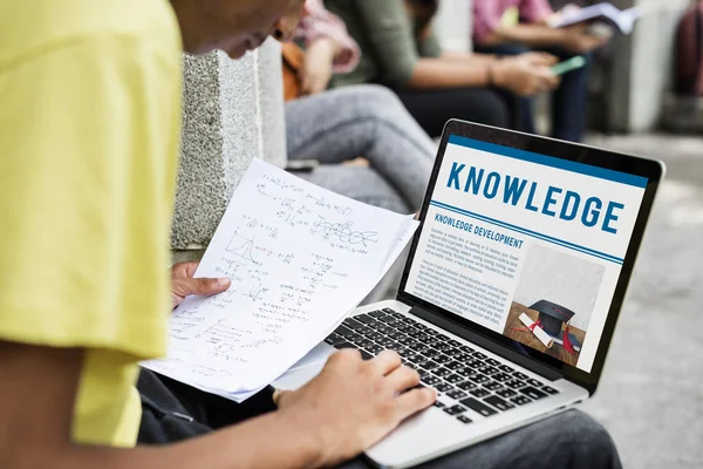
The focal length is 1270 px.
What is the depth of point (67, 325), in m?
0.86
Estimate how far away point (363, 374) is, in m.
1.10
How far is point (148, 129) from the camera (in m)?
0.89
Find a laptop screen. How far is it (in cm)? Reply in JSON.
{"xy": [526, 245], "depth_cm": 123.9}
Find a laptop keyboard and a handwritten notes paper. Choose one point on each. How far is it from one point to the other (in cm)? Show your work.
Laptop keyboard: at (442, 365), depth ≈ 121.0 cm
Handwritten notes paper: at (278, 281), depth ≈ 131.4 cm
Offset in the image plane ≈ 17.9 cm
Depth offset = 131.4 − 121.0 = 10.4 cm
Straight-line distance = √(offset in the image plane² + depth offset²) = √(17.9² + 10.4²) = 20.7 cm
